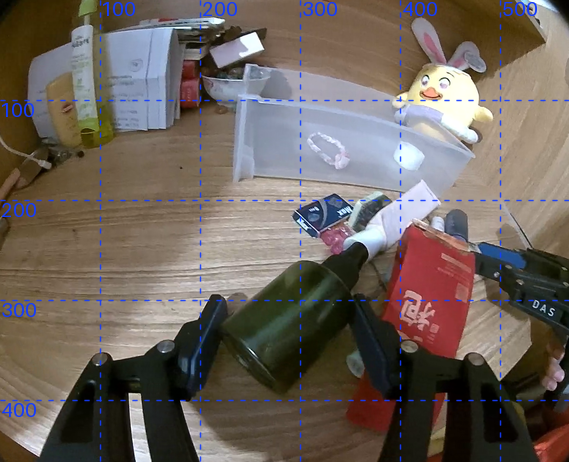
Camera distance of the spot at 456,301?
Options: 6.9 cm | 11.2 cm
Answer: 11.2 cm
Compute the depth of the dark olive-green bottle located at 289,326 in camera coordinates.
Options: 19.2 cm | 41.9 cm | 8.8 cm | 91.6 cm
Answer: 8.8 cm
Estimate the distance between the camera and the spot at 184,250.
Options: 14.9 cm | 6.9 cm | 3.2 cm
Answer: 14.9 cm
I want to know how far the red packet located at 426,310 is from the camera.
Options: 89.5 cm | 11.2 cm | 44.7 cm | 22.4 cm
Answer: 11.2 cm
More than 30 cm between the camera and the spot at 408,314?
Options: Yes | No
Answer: No
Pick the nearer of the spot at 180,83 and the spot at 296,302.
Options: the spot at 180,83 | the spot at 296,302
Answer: the spot at 296,302
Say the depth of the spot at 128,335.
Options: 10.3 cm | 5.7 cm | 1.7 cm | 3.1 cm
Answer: 10.3 cm
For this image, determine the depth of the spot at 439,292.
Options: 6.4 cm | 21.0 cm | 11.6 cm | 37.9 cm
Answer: 11.6 cm
